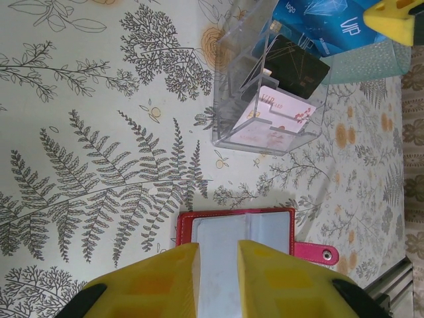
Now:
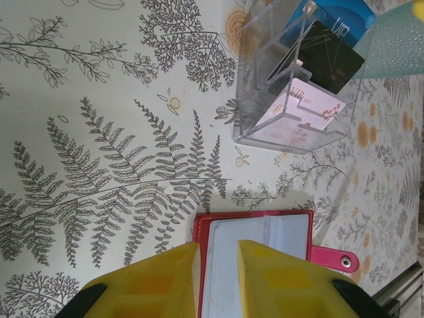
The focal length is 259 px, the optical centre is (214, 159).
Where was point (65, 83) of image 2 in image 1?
[55, 98]
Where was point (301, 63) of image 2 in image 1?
[269, 72]
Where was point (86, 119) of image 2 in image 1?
[75, 129]
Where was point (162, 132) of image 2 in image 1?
[145, 138]
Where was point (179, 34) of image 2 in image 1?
[157, 50]
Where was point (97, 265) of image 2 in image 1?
[87, 260]
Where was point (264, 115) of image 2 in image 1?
[239, 120]
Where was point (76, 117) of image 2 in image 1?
[66, 127]
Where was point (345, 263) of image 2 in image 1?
[326, 256]
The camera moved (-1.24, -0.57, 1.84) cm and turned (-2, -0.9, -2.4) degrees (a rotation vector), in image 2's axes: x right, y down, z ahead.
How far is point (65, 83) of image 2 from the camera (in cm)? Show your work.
Match in image 1: (55, 98)
Lens distortion: small
With the camera's turn undone = (55, 98) rotated by (2, 0.9, 2.4) degrees = (62, 82)
Parallax in x = 62 - 65 = -3 px, too small to triangulate
Depth by eye ≈ 13.1 cm
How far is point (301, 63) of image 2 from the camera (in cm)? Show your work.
Match in image 1: (269, 72)
Lens distortion: small
With the camera's turn undone = (269, 72) rotated by (2, 0.9, 2.4) degrees = (278, 64)
Parallax in x = 278 - 301 = -23 px
Pixels from centre = 278 - 214 = 64 px
Depth = (focal length × move right - pixels from centre × move ahead) / parallax = (259 × (-1.24) - 64 × 1.84) / (-23) = (-321.16 - 117.76) / (-23) = -438.92 / (-23) = 19.1 cm
